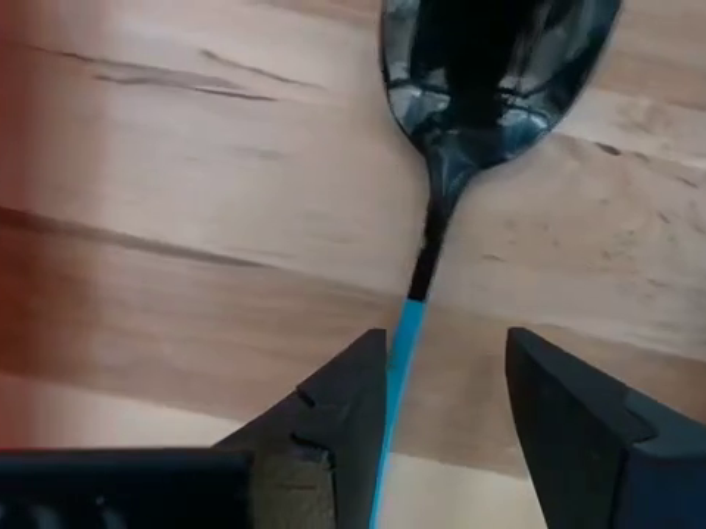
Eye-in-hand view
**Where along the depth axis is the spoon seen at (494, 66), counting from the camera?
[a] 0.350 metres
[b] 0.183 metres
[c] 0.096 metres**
[c] 0.096 metres

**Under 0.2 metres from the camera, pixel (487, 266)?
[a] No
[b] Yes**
[b] Yes

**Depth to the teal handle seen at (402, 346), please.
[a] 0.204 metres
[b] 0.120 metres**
[b] 0.120 metres

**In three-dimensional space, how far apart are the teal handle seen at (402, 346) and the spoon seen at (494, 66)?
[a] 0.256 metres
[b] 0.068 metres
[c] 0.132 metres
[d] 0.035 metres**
[b] 0.068 metres

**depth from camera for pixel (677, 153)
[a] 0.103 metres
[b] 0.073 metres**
[a] 0.103 metres

